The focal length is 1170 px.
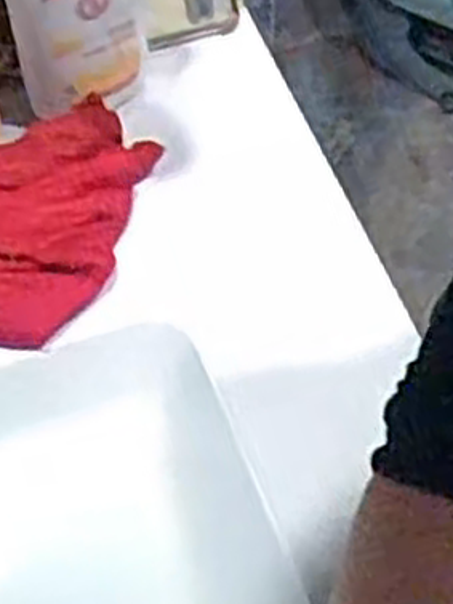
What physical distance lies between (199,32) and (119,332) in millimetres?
209

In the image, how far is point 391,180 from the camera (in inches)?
63.15

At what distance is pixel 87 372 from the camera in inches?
22.27

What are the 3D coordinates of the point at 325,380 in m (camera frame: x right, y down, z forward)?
(0.046, 0.037, 0.545)

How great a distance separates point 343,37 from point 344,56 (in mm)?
33

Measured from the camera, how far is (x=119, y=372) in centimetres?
56.6

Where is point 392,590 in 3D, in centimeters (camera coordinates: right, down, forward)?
(4.5, 7.7, 31.2)

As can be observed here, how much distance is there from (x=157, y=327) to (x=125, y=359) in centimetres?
2.2

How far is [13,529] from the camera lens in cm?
59.7

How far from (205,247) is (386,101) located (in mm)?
1142

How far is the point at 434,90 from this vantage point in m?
1.606

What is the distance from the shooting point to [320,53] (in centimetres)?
171.0

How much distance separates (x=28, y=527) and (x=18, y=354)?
97 mm

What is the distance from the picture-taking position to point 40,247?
0.560 meters

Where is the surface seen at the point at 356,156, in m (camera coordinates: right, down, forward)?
(0.182, -0.204, 1.638)

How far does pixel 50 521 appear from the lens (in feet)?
1.965

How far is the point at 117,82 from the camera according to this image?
24.73 inches
